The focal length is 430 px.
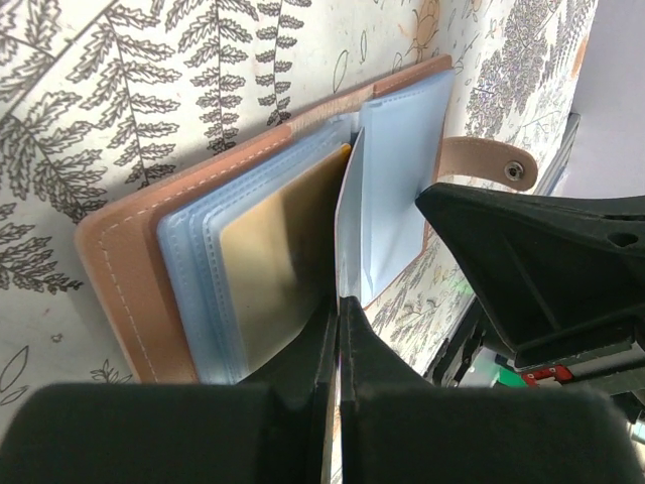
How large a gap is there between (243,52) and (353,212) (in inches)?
2.62

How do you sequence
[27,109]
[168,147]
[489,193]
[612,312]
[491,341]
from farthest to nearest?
1. [491,341]
2. [489,193]
3. [612,312]
4. [168,147]
5. [27,109]

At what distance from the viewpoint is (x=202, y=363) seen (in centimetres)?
10.8

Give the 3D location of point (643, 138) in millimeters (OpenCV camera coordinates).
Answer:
(408, -131, 524)

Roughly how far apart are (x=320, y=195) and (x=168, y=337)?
5.6cm

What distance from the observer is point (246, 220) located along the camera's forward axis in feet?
0.33

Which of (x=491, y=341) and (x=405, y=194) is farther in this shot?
(x=491, y=341)

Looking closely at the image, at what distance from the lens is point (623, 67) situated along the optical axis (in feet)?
1.59

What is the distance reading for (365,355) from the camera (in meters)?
0.09

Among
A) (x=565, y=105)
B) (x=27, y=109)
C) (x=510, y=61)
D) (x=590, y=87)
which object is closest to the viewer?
(x=27, y=109)

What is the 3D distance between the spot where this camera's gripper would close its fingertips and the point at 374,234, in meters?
0.04

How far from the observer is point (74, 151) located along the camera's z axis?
0.08 meters

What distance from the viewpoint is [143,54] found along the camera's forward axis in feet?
0.27

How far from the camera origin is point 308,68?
120 mm

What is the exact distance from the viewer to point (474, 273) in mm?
190

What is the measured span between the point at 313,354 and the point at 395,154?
0.331ft

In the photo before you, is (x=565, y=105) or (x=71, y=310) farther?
(x=565, y=105)

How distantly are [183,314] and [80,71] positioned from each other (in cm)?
5.2

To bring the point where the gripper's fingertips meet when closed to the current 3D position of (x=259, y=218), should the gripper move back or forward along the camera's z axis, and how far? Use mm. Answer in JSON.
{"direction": "back", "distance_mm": 44}

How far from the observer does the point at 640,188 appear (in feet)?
1.86

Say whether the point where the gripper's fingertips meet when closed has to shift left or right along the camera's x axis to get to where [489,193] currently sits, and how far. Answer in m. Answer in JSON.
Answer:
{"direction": "right", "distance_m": 0.065}

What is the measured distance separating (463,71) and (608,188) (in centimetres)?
52.0

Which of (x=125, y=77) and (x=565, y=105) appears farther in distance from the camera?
(x=565, y=105)

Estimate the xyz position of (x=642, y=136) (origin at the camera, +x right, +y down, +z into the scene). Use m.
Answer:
(0.406, -0.134, 0.524)

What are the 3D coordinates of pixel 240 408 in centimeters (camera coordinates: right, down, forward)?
(-0.6, 1.2, 3.2)

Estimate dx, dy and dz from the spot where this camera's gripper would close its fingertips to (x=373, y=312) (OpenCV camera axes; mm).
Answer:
(20, 15, 70)

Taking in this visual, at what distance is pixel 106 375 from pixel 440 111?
0.511 feet
